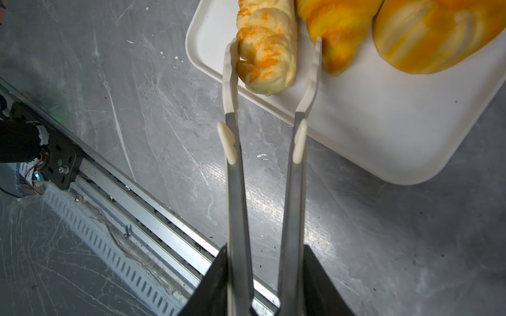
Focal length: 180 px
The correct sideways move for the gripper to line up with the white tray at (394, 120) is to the right.
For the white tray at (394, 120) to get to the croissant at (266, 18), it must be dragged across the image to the left.
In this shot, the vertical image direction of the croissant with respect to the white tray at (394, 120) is up.
